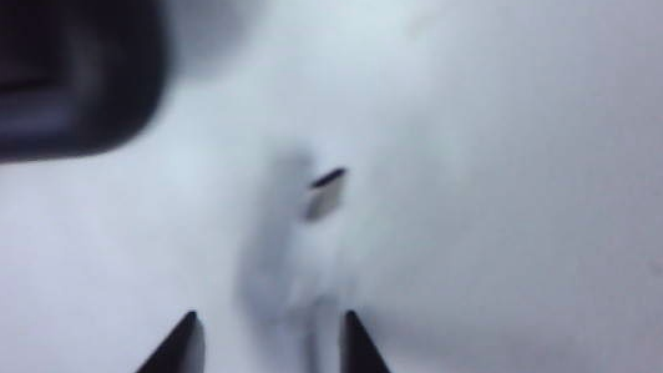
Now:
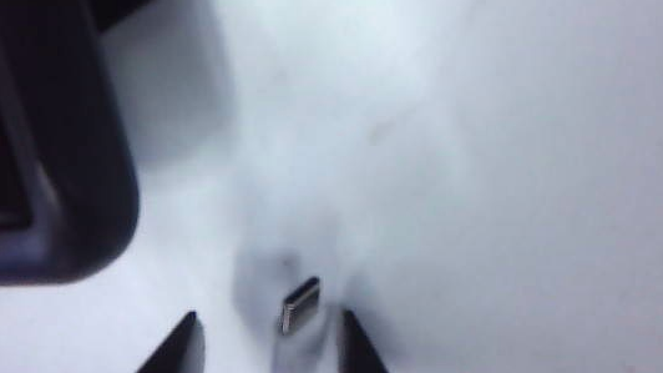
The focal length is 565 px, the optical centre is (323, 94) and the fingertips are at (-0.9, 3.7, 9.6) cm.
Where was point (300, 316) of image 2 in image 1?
[325, 205]
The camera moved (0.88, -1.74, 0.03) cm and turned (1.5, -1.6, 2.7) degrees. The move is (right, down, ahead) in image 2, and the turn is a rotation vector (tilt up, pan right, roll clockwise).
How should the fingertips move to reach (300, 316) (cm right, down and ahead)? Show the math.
Same point in image 1: (325, 205)
Lens distortion: small
With the camera's turn undone = (325, 205) rotated by (-1.5, 1.6, -2.7) degrees = (346, 220)
Shift in y = 220 - 316 = -96 px
Pixels from centre = 220 - 94 = 126 px
Depth = (focal length * move down - pixels from centre * move ahead) / shift = (565 * (-1.74) - 126 * 0.03) / (-96) = (-983.1 - 3.78) / (-96) = -986.88 / (-96) = 10.3 cm
Right of the camera = (x - centre x) * depth / focal length = (300 - 323) * 10.3 / 565 = -0.4 cm
Down from the camera = (y - centre y) * depth / focal length = (316 - 94) * 10.3 / 565 = 4.0 cm
Offset = (right, down, depth) - fingertips = (-0.4, 4.0, 10.3) - (-0.9, 3.7, 9.6) = (0.5, 0.3, 0.7) cm
Is that point where the fingertips would close? yes
